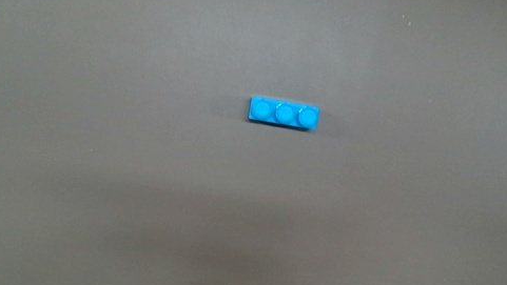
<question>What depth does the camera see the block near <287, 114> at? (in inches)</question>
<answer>~21.8 in</answer>
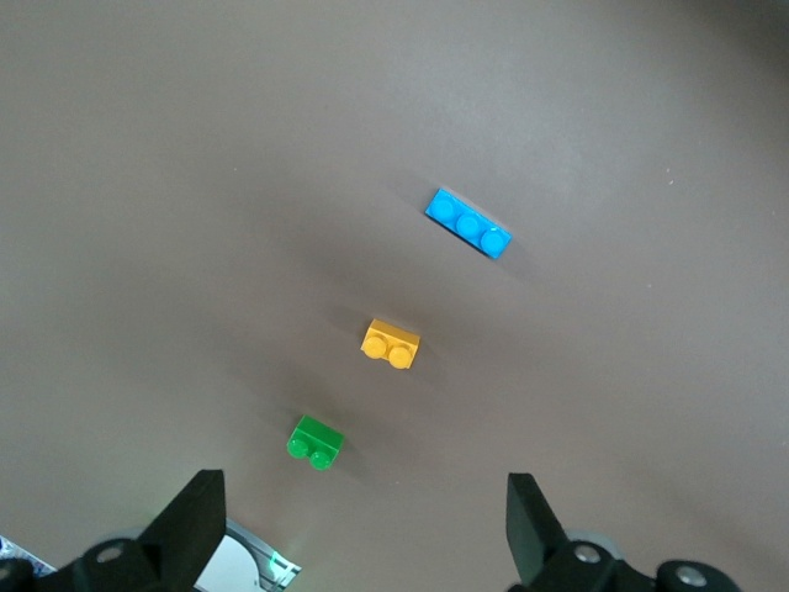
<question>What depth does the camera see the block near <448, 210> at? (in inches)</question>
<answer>~20.0 in</answer>
